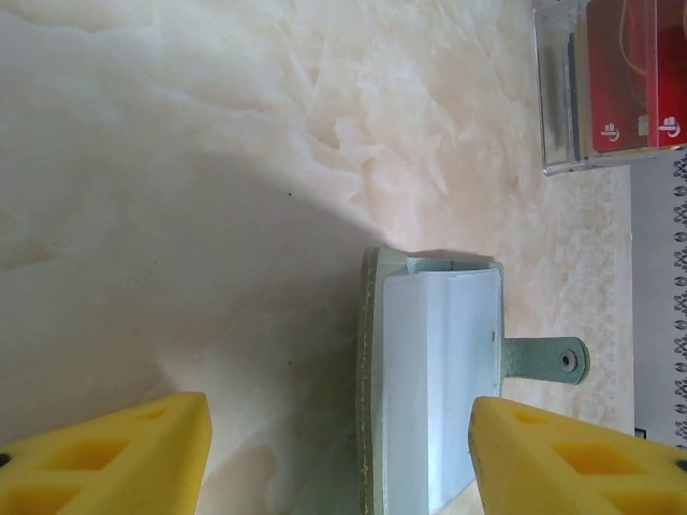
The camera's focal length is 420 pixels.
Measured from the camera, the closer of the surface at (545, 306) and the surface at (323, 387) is the surface at (323, 387).
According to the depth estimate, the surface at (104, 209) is 85 millimeters from the camera.
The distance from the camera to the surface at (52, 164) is 78 millimeters.
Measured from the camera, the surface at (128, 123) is 88 millimeters away.
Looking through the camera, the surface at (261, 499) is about 114 millimeters away.
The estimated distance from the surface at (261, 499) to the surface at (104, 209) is 85 millimeters.
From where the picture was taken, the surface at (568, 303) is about 323 millimeters away.
